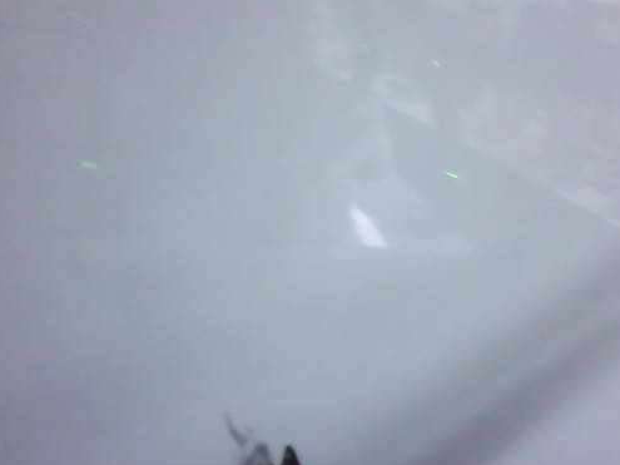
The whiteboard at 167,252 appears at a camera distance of 0.368 meters.
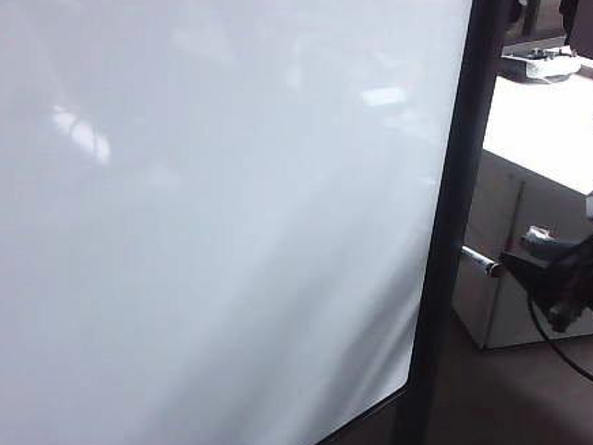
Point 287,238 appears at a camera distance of 0.483 meters.
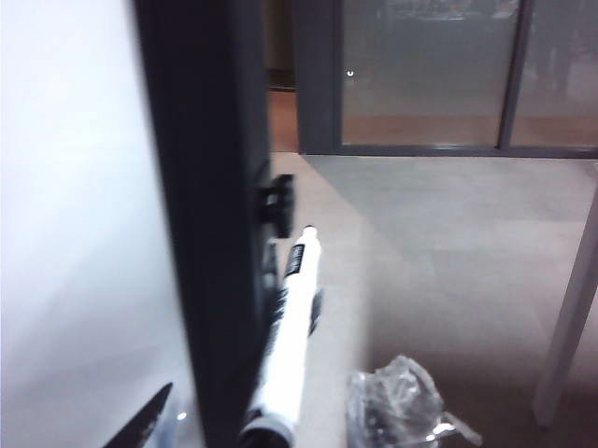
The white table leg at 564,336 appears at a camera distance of 0.966 meters.
